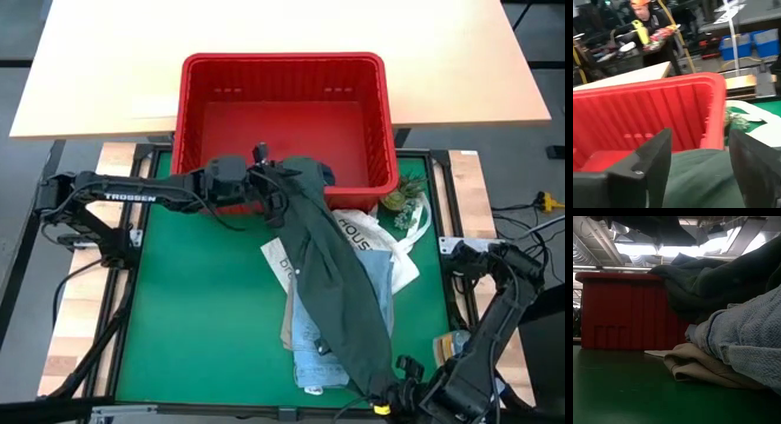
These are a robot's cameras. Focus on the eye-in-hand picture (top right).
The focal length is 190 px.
- est. distance the red bin @ 618,115 to the spot at 732,118: 0.285 m
- camera-to-red bin @ 618,115 distance: 0.452 m
- depth at the spot at 609,120: 0.469 m
- the spot at 625,64 ↔ the spot at 628,150 distance: 1.681 m
- lens-to-spot at 628,150 distance: 0.526 m
- dist the spot at 779,133 to the spot at 620,99: 0.346 m
